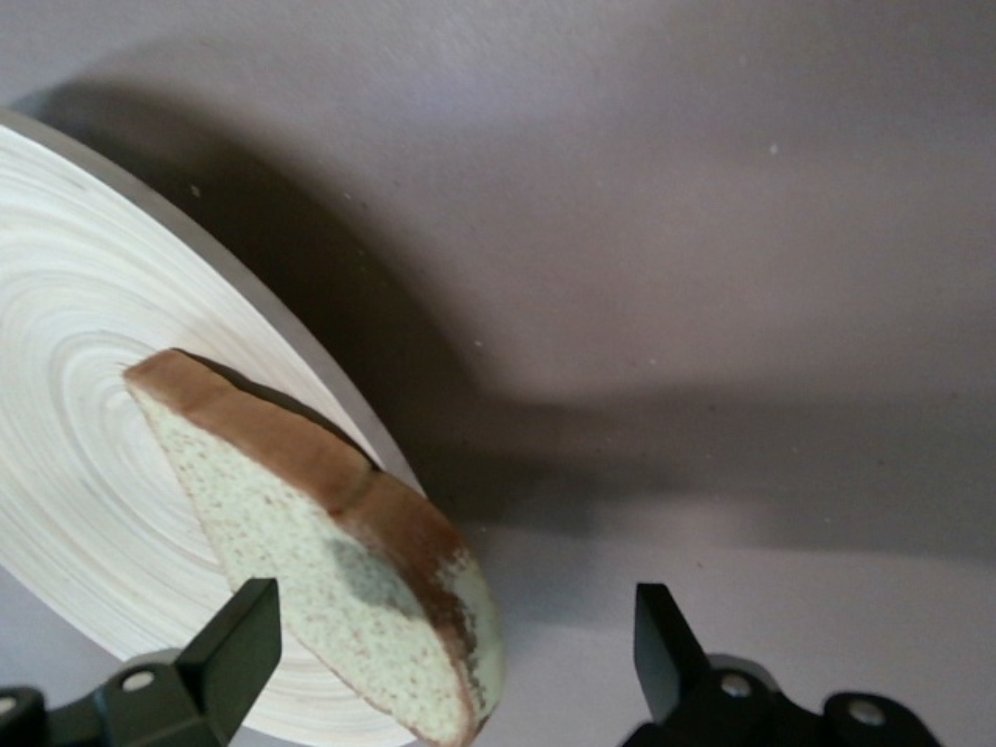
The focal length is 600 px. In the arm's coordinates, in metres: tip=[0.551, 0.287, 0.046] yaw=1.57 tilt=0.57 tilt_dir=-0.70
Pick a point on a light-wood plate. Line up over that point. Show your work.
Light-wood plate: pixel (112, 279)
Spot straight below the gripper: (462, 595)
Offset right in the image ≈ -0.129 m
Offset up in the image ≈ 0.065 m
Image right, in the arm's axes = (cos(yaw), sin(yaw)) = (cos(1.57), sin(1.57)) = (0.001, 1.000)
Image up, in the arm's axes = (-sin(yaw), cos(yaw)) = (-1.000, 0.001)
Move = offset right × image right + offset up × image up = -0.129 × (0.001, 1.000) + 0.065 × (-1.000, 0.001) = (-0.065, -0.129) m
New position = tip + move = (0.551, 0.287) + (-0.065, -0.129) = (0.486, 0.158) m
Distance to move = √((-0.065)² + (-0.129)²) = 0.144 m
Lined up to begin with (within 0.02 m)? 0.144 ≥ 0.02, so no
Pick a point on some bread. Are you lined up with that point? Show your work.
Bread: pixel (385, 595)
Spot straight below the gripper: (462, 595)
Offset right in the image ≈ -0.014 m
Offset up in the image ≈ 0.010 m
Image right, in the arm's axes = (cos(yaw), sin(yaw)) = (cos(1.57), sin(1.57)) = (0.001, 1.000)
Image up, in the arm's axes = (-sin(yaw), cos(yaw)) = (-1.000, 0.001)
Move = offset right × image right + offset up × image up = -0.014 × (0.001, 1.000) + 0.010 × (-1.000, 0.001) = (-0.010, -0.014) m
New position = tip + move = (0.551, 0.287) + (-0.010, -0.014) = (0.541, 0.273) m
Distance to move = √((-0.010)² + (-0.014)²) = 0.017 m
Lined up (within 0.02 m)? 0.017 < 0.02, so yes
